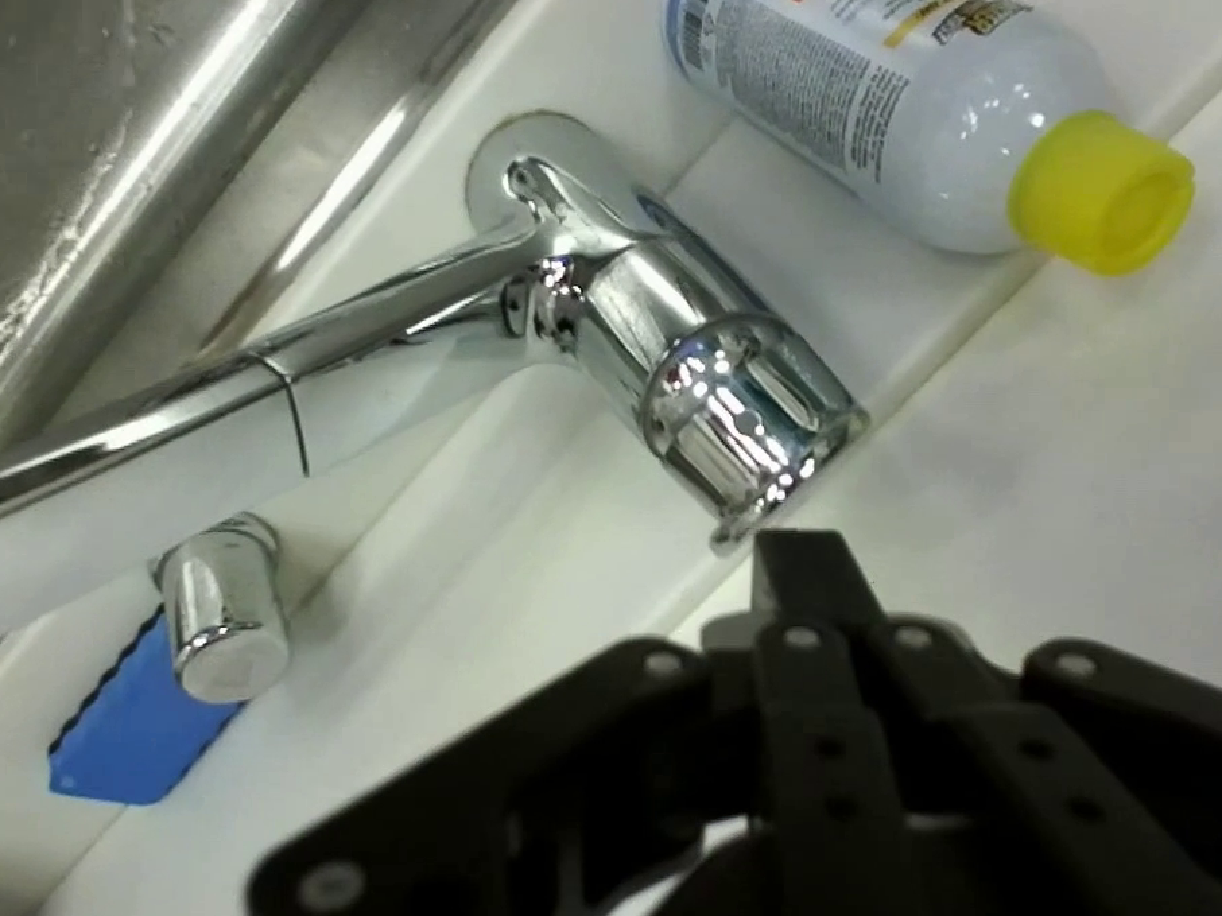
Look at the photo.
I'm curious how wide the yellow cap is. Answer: Maybe 4.0 cm.
